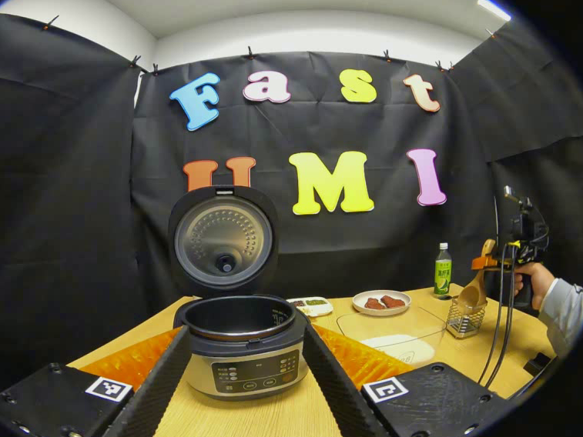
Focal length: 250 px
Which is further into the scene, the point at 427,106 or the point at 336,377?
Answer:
point at 427,106
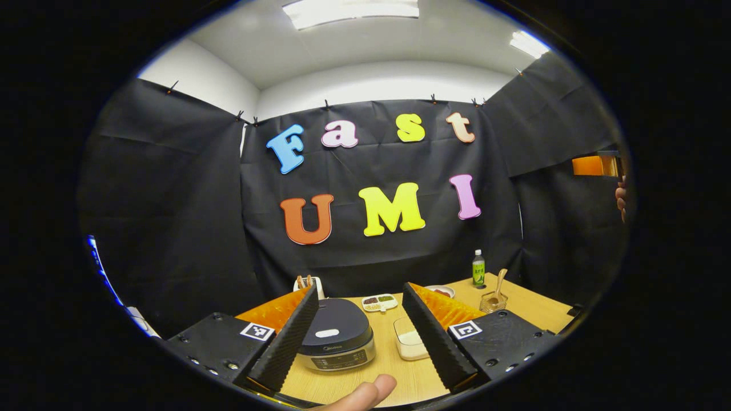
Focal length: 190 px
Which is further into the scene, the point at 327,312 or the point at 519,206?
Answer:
point at 519,206
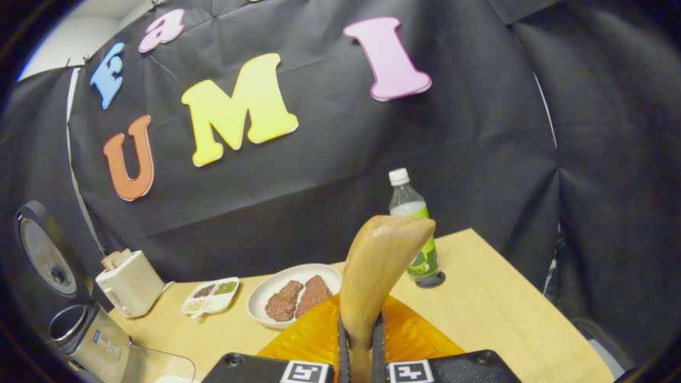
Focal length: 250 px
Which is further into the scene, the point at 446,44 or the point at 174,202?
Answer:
point at 174,202
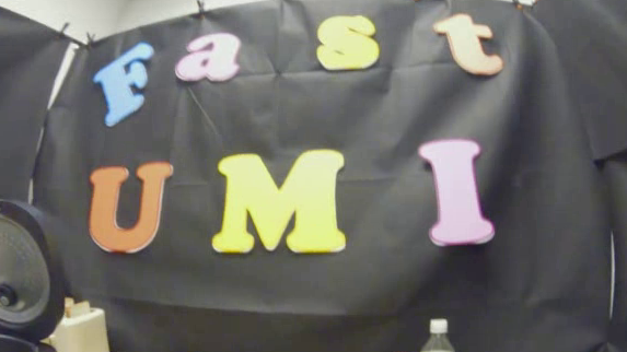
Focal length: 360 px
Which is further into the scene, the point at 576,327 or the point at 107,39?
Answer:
point at 107,39
